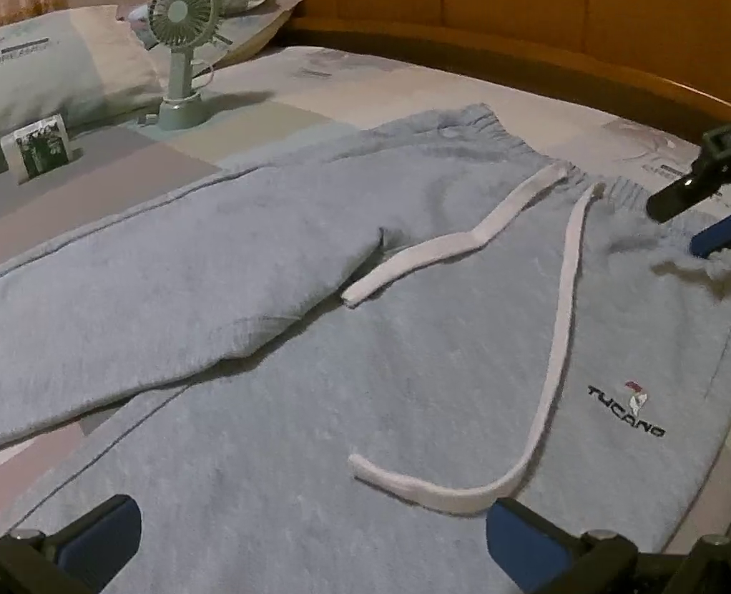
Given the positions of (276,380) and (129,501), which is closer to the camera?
(129,501)

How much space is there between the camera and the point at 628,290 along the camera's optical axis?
1.049 ft

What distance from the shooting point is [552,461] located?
0.734 feet

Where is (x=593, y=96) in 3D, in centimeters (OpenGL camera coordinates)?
(32.5, 29.2, -67.2)

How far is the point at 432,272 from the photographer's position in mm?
337

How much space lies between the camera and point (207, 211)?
0.435 metres

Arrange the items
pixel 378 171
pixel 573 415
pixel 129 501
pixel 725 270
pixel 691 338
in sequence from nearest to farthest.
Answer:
1. pixel 129 501
2. pixel 573 415
3. pixel 691 338
4. pixel 725 270
5. pixel 378 171

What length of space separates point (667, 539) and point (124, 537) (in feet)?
0.695

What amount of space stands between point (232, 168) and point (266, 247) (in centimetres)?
15.9

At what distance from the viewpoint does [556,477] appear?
21.7 centimetres

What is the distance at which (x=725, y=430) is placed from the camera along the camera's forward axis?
0.228 m

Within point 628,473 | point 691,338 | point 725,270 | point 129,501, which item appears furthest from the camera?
point 725,270

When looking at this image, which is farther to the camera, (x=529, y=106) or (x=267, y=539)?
(x=529, y=106)

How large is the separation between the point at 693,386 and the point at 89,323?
37.5 cm

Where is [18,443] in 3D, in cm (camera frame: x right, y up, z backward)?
(-19.4, -7.7, -24.3)

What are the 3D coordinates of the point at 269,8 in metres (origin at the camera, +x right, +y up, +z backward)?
(-0.184, 0.615, -0.991)

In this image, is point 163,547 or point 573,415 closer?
point 163,547

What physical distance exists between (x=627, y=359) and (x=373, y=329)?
0.482 ft

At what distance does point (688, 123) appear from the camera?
584 millimetres

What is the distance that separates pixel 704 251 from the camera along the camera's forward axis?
13.59 inches

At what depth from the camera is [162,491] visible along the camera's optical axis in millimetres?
215

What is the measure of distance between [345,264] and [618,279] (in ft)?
0.596

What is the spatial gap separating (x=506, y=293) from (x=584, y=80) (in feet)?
1.708
